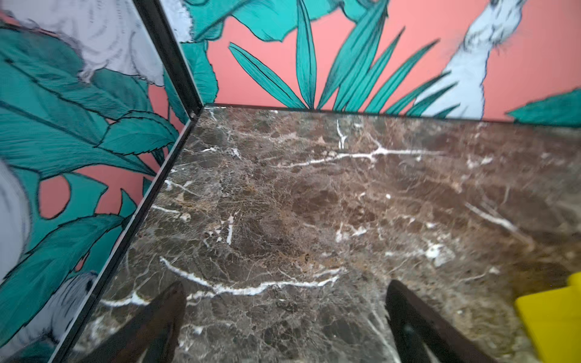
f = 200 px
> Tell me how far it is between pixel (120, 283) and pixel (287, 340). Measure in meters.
I get 0.208 m.
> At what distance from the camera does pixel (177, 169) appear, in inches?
It's 13.5 in away.
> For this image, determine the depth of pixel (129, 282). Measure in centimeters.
24.7 cm, roughly.
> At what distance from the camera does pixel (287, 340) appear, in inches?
The depth is 8.3 in.
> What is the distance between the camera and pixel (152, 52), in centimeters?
36.1 cm or so.
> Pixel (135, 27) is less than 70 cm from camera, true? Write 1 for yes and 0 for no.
1
